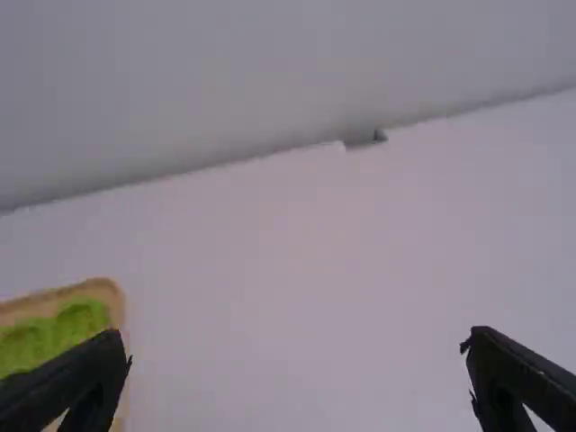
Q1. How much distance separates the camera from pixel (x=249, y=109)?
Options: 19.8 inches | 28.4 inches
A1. 19.8 inches

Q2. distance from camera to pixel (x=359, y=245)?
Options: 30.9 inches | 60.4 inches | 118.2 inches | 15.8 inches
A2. 15.8 inches

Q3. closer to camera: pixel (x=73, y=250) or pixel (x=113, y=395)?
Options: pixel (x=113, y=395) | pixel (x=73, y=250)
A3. pixel (x=113, y=395)

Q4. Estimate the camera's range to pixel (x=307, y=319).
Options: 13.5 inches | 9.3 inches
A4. 13.5 inches

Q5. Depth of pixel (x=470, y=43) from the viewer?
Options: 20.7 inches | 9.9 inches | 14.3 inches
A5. 20.7 inches

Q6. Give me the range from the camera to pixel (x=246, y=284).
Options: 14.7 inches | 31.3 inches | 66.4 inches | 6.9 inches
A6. 14.7 inches

